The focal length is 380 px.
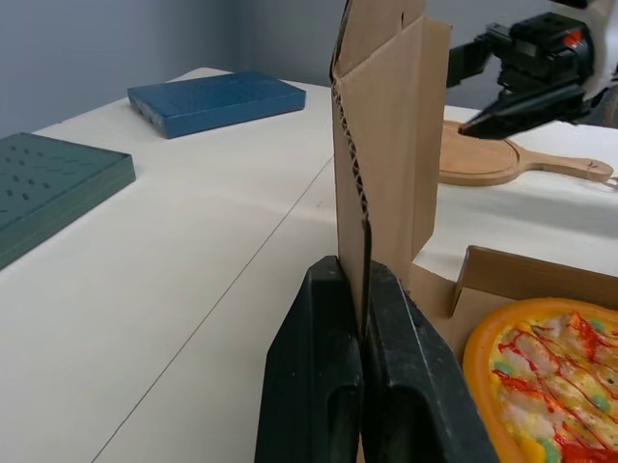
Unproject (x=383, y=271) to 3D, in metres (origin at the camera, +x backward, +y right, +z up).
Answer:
(-0.081, 0.016, -0.009)

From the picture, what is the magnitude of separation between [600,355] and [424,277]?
122 millimetres

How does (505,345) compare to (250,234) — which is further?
(250,234)

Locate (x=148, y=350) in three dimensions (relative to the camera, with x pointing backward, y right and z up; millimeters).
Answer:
(-261, -111, -83)

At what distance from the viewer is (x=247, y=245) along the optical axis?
35.7 centimetres

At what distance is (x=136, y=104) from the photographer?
1.975ft

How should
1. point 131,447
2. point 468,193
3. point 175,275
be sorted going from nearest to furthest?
1. point 131,447
2. point 175,275
3. point 468,193

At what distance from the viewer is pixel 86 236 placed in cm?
35.7

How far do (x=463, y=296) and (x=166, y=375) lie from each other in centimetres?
22.3

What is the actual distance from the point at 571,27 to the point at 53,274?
16.76 inches

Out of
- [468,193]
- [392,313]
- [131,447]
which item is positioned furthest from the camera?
[468,193]

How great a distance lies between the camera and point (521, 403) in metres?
0.214

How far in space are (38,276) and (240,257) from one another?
6.54 inches

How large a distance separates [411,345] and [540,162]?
21.19 inches

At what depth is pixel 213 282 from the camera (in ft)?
1.039

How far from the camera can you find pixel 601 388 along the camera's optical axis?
222 mm

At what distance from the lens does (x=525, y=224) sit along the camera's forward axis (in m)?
0.407

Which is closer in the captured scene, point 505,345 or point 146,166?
point 505,345

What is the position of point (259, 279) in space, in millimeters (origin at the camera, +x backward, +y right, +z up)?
(-321, -43, -41)

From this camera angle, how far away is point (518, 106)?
25.0 centimetres

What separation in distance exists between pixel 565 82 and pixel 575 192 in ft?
0.880

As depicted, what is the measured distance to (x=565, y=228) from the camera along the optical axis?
0.405 metres

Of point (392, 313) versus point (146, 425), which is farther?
point (146, 425)
